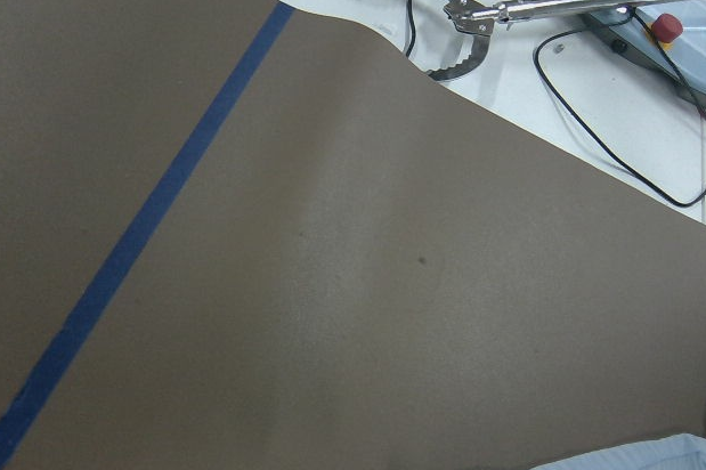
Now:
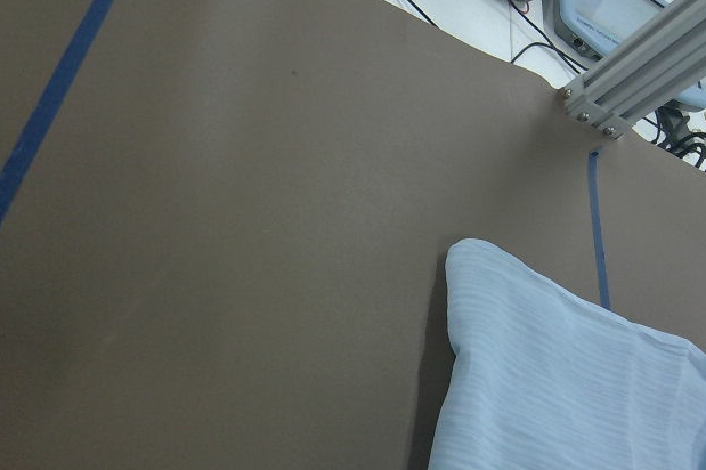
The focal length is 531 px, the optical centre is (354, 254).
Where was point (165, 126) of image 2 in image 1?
[232, 354]
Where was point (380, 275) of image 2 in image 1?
out of view
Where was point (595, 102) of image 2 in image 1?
out of view
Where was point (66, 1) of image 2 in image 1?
[136, 169]
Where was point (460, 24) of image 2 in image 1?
[637, 144]
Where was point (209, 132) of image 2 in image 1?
[291, 362]
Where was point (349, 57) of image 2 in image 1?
[500, 234]
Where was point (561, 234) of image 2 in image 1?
out of view
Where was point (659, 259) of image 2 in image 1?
out of view
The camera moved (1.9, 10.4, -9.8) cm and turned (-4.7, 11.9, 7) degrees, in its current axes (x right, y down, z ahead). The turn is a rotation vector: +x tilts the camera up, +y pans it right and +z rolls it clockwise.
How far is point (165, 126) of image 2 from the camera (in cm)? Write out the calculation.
In image 1: (232, 354)
Lens distortion: small
Without the rotation = (232, 354) rotated by (4.7, -11.9, -7) degrees = (123, 337)
Shift in y = 337 - 126 = 211 px
Pixels from centre = 337 - 254 = 83 px
Depth = (focal length · move down - pixels from centre · move ahead) / shift = (531 · 10.4 - 83 · (-9.8)) / 211 = (5522.4 - (-813.4)) / 211 = 6335.8 / 211 = 30.0 cm
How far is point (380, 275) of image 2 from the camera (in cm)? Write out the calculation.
In image 1: out of view, so can't triangulate
Estimated depth ≈ 32.7 cm
